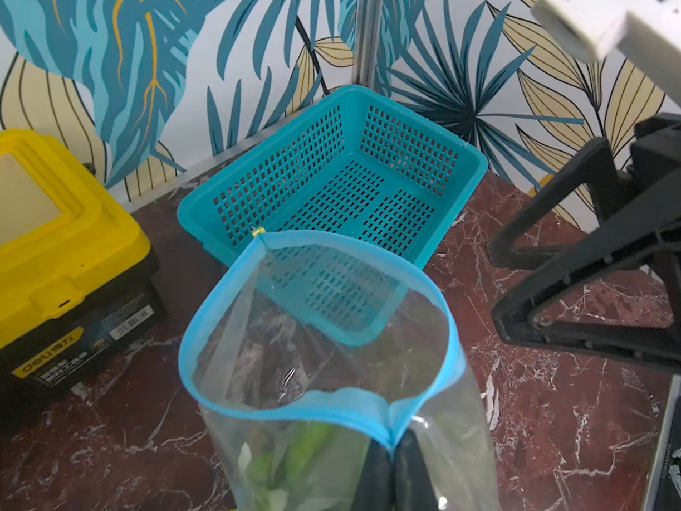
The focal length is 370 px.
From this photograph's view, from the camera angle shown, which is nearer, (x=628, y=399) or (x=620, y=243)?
(x=620, y=243)

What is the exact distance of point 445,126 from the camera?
0.744 meters

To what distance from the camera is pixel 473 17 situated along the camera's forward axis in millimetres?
581

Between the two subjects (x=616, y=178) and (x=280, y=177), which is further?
(x=280, y=177)

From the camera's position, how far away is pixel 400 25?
694 millimetres

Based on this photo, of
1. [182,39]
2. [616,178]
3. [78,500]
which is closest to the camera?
[616,178]

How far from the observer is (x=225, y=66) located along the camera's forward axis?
0.586 meters

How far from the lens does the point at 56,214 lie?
0.338 metres

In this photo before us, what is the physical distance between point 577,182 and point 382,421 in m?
0.154

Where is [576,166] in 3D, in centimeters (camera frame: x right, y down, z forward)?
(11.9, -4.2, 17.1)

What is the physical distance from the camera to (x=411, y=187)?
618 mm

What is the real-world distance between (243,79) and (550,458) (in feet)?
2.172

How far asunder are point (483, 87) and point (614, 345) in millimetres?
623

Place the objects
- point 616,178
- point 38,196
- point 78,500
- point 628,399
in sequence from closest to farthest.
point 616,178, point 38,196, point 78,500, point 628,399

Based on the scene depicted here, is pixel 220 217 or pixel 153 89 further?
pixel 153 89

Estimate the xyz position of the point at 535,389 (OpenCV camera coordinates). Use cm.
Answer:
(24.9, 15.9, 45.3)

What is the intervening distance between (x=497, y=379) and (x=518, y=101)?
0.437m

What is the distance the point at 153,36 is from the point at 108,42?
0.051 m

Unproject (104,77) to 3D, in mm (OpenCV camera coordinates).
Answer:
(-278, -202, 481)

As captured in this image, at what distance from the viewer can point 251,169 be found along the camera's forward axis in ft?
1.635

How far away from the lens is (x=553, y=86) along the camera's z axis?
546mm

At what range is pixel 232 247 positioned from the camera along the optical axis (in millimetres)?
526

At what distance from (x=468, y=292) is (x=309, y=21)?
510mm
